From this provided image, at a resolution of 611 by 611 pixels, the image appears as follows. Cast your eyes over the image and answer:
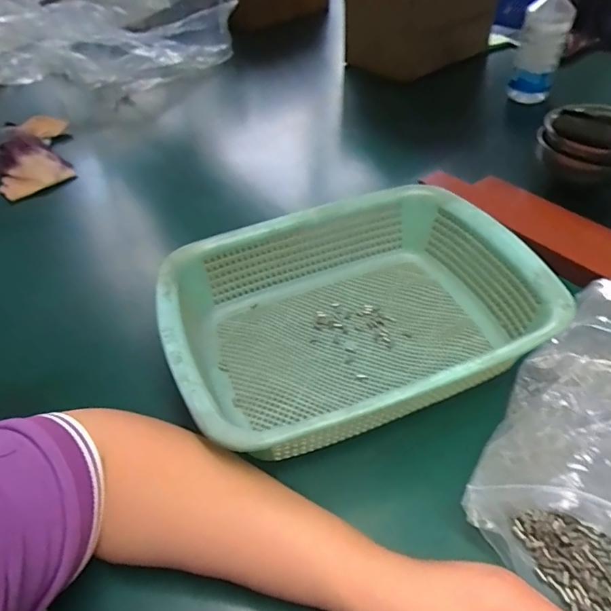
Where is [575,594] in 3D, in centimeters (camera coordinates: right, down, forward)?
(16.3, 17.5, 28.8)

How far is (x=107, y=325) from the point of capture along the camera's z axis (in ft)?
3.191

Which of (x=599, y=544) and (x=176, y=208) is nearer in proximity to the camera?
(x=599, y=544)

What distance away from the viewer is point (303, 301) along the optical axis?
1.566ft

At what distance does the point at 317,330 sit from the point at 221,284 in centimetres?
10.2

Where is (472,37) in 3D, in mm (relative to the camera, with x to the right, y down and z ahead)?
(316, -506, 899)

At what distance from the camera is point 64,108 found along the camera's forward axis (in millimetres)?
1070

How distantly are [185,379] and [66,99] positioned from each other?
3.254 feet

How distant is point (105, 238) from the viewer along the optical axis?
2.616ft

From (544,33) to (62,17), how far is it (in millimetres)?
954

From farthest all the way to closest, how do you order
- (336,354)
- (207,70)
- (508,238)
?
1. (207,70)
2. (336,354)
3. (508,238)

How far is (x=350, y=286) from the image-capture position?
0.490m

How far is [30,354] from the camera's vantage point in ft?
3.095

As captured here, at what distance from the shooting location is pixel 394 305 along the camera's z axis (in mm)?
468

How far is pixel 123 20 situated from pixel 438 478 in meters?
1.099

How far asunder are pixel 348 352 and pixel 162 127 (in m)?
0.840

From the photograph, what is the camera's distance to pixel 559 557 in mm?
302

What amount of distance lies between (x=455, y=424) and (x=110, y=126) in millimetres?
934

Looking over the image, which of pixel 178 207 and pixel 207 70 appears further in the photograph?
pixel 178 207

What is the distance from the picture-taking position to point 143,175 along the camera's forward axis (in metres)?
1.204

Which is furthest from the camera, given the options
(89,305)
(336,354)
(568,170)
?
(89,305)

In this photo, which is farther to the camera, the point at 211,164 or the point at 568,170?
the point at 211,164

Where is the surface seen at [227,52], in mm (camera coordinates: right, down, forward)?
(-165, -531, 1000)
